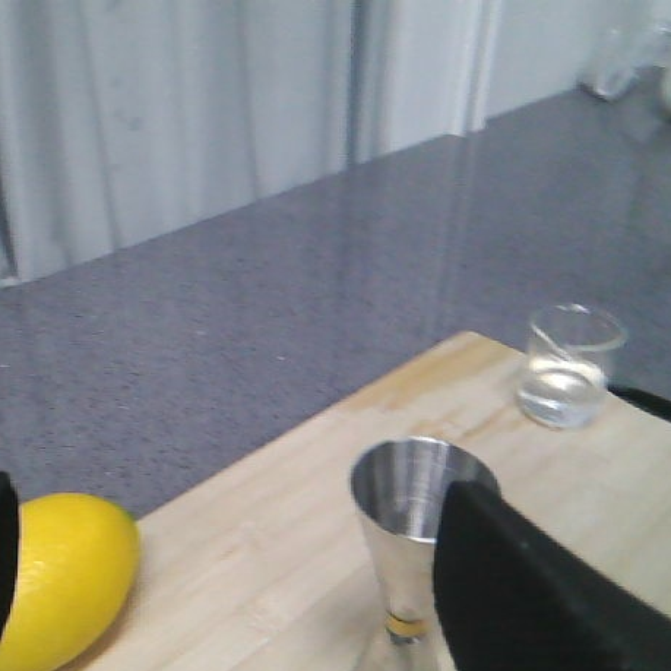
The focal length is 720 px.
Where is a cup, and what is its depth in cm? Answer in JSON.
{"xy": [575, 339], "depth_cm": 41.7}
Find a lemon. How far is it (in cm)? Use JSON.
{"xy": [78, 544], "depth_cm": 29.2}
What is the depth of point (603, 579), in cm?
8.7
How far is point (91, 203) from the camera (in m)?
0.713
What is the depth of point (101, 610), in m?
0.295
